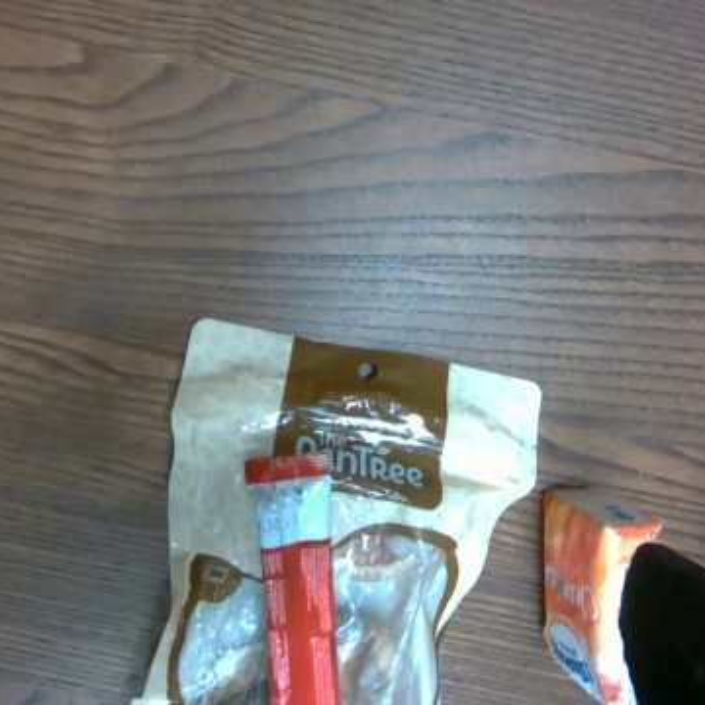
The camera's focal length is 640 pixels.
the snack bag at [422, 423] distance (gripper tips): 18.0 cm
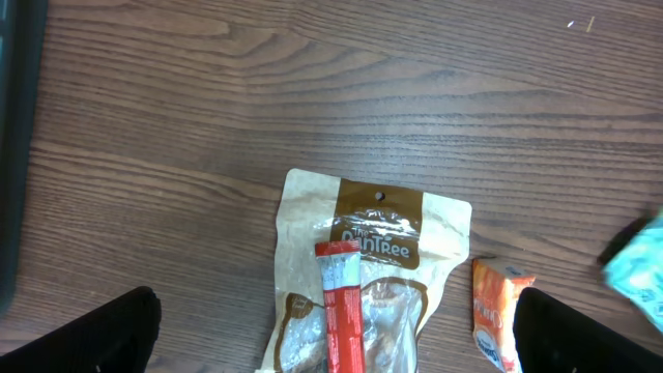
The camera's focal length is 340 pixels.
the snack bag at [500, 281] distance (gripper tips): 19.2 cm
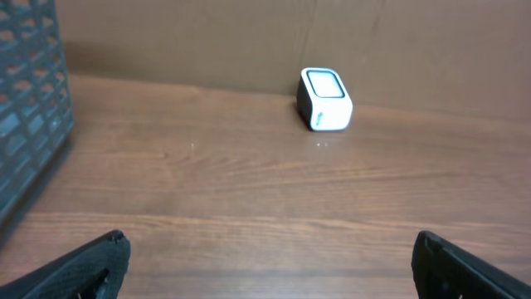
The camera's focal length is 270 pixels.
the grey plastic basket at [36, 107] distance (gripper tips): 32.7 cm
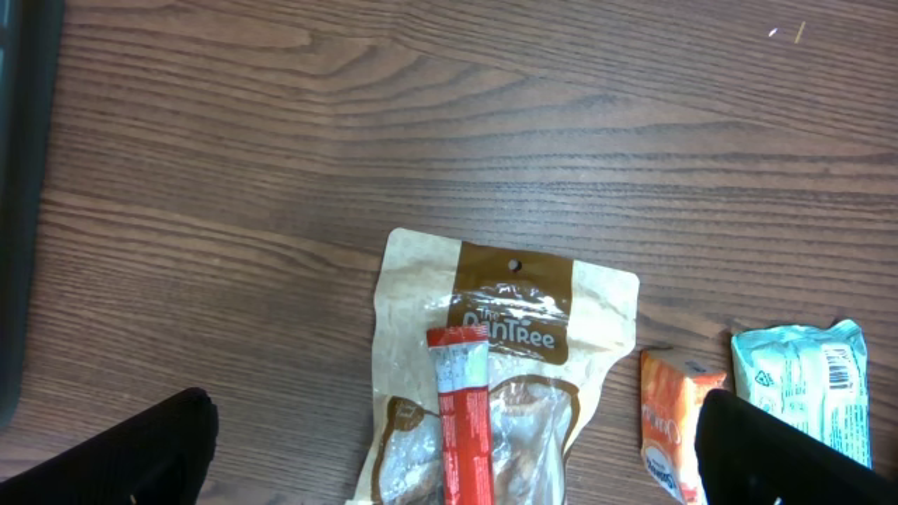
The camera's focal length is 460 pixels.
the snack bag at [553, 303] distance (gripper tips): 18.0 cm
